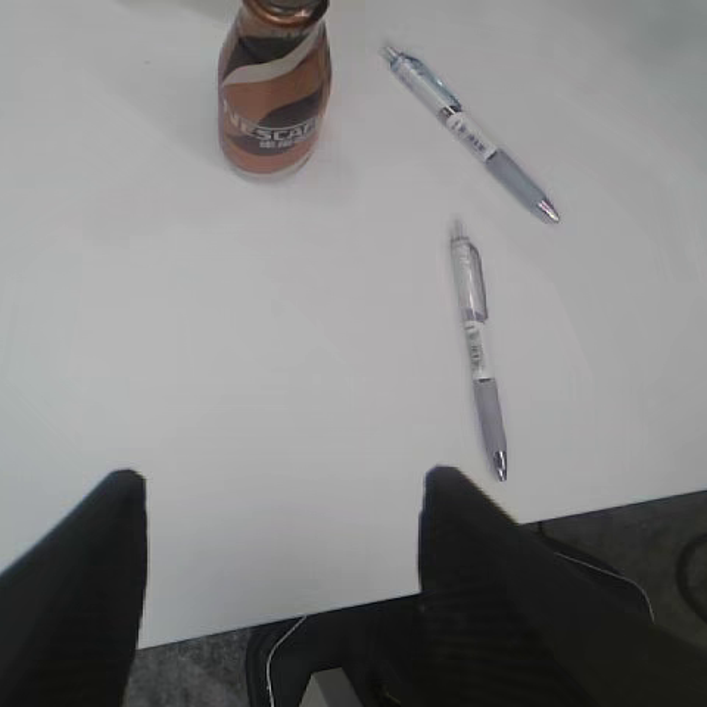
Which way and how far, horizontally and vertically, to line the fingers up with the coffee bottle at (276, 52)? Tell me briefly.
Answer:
Just 2 mm to the left and 72 mm up.
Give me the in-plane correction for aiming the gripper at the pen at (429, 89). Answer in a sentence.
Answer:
Slide 91 mm to the right and 51 mm up.
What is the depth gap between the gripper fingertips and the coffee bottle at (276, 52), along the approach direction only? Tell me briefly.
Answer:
Around 236 mm to go.
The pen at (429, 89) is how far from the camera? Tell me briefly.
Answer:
441 mm.
